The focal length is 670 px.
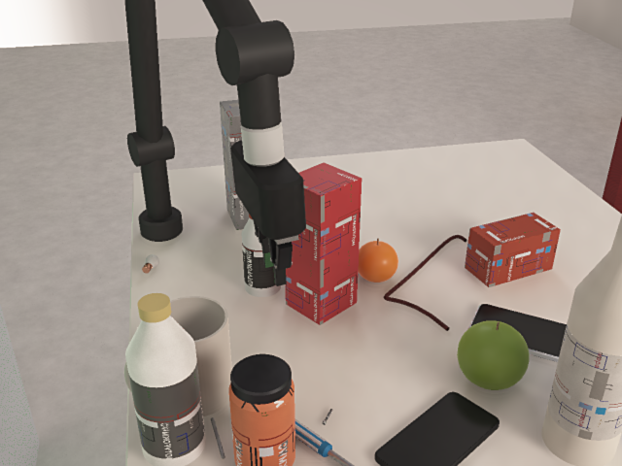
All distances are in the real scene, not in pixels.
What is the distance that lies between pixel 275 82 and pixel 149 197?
1.602 feet

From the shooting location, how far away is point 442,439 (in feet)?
2.373

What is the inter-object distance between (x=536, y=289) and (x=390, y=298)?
0.219m

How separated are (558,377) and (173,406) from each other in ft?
1.274

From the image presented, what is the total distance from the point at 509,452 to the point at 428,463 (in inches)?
3.69

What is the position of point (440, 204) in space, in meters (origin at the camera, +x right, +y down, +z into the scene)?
(0.233, -0.052, 1.213)

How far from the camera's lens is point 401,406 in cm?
77.7

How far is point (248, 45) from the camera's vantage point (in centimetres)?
61.2

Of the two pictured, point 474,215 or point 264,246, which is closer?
point 264,246

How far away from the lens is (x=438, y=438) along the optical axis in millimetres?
724

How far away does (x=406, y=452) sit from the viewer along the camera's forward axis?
0.707 m

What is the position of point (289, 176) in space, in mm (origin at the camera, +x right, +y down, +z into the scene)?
(-21, -56, 659)

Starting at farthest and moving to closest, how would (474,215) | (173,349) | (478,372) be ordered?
1. (474,215)
2. (478,372)
3. (173,349)

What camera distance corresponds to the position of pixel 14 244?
2.434 meters

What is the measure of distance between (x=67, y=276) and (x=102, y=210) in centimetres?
46.9

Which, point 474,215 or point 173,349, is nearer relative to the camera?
point 173,349

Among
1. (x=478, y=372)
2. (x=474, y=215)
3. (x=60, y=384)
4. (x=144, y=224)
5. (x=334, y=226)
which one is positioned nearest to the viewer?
(x=478, y=372)

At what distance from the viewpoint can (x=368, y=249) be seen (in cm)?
97.2

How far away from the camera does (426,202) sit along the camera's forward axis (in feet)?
4.001

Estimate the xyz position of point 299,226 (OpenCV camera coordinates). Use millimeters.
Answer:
(-11, -6, 670)

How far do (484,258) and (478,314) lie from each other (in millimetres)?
99

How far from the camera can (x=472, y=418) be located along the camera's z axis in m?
0.749
